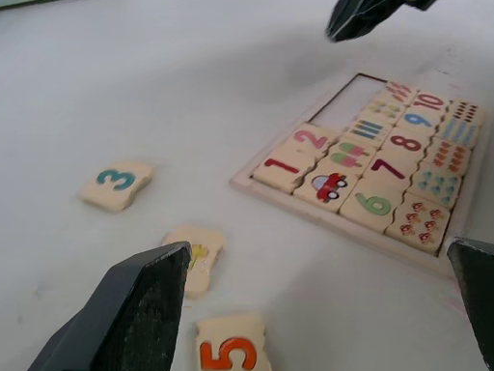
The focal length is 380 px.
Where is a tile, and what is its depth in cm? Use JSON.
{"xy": [233, 367], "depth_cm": 14.1}
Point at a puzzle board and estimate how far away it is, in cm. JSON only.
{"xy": [379, 165], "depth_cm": 24.3}
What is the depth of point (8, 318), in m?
0.152
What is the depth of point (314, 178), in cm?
22.9
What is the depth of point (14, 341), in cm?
14.6
